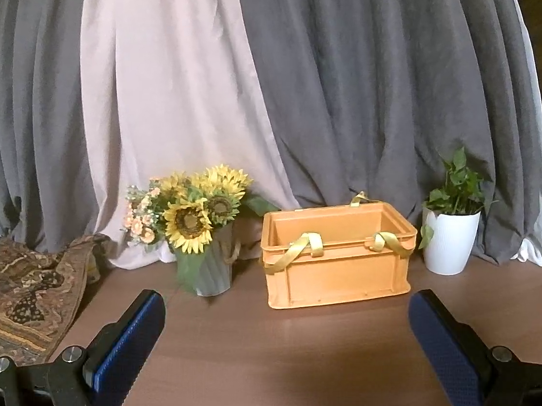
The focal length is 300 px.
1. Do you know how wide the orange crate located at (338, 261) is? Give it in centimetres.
28.5 centimetres.
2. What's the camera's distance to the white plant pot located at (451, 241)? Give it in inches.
22.1 inches.
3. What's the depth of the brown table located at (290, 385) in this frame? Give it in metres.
0.381 metres.
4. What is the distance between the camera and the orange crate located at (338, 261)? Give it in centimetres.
52.8 centimetres.
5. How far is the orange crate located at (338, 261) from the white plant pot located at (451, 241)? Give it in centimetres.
26.3 centimetres.
